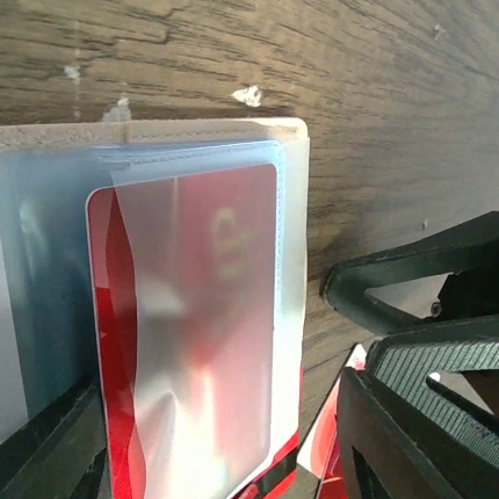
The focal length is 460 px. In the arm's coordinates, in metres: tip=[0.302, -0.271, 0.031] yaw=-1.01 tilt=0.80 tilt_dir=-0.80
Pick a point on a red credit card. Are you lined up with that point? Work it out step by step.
Red credit card: at (186, 298)
Spot straight below the gripper: (183, 371)
Gap right in the picture ≈ 0.002 m
Gap up in the picture ≈ 0.018 m
Picture right, in the arm's axes = (cos(yaw), sin(yaw)) = (cos(-1.01), sin(-1.01)) = (0.532, -0.847)
Picture up, in the arm's axes = (-sin(yaw), cos(yaw)) = (0.847, 0.532)
Move = gap right × picture right + gap up × picture up = 0.002 × (0.532, -0.847) + 0.018 × (0.847, 0.532) = (0.016, 0.008) m
Target = tip + move = (0.302, -0.271) + (0.016, 0.008) = (0.318, -0.263) m
Distance to move = √(0.016² + 0.008²) = 0.018 m
Lined up (within 0.02 m)? 0.018 < 0.02, so yes
